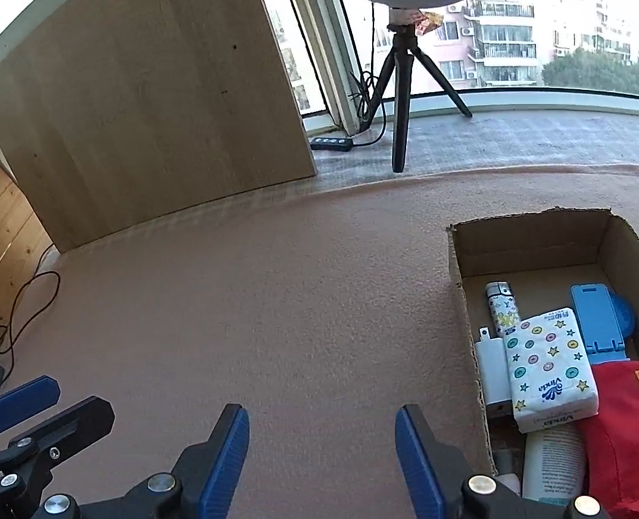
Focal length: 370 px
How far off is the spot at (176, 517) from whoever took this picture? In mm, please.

60 mm

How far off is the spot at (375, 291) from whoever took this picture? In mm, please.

336 mm

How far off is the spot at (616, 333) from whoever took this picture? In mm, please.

208 mm

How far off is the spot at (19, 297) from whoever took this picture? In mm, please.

571 mm

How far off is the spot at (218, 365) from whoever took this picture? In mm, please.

327 mm

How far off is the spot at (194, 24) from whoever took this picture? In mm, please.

383 mm

